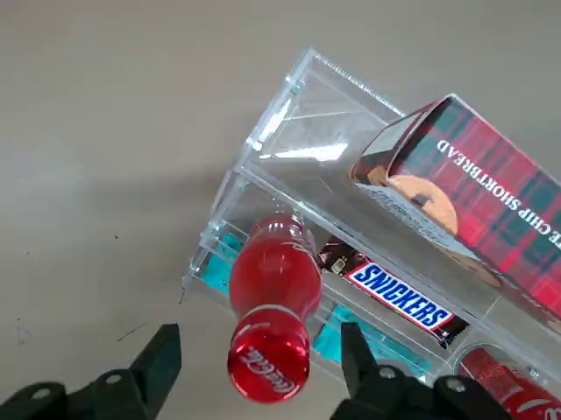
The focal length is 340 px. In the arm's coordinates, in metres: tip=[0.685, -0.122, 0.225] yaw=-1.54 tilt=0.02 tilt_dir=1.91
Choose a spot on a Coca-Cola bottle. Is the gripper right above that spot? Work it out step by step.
Coca-Cola bottle: pixel (275, 279)
Where the gripper would land: (263, 330)
Offset right in the picture ≈ 0.007 m
Offset up in the picture ≈ 0.024 m
Picture right, in the arm's axes = (cos(yaw), sin(yaw)) = (cos(-1.54), sin(-1.54)) = (0.031, -1.000)
Picture up, in the arm's axes = (-sin(yaw), cos(yaw)) = (1.000, 0.031)
Move = offset right × picture right + offset up × picture up = 0.007 × (0.031, -1.000) + 0.024 × (1.000, 0.031) = (0.024, -0.006) m
Goal = tip + move = (0.685, -0.122) + (0.024, -0.006) = (0.709, -0.128) m
Length of the move = √(0.024² + (-0.006)²) = 0.025 m
Lined up (within 0.02 m)? 0.025 ≥ 0.02, so no
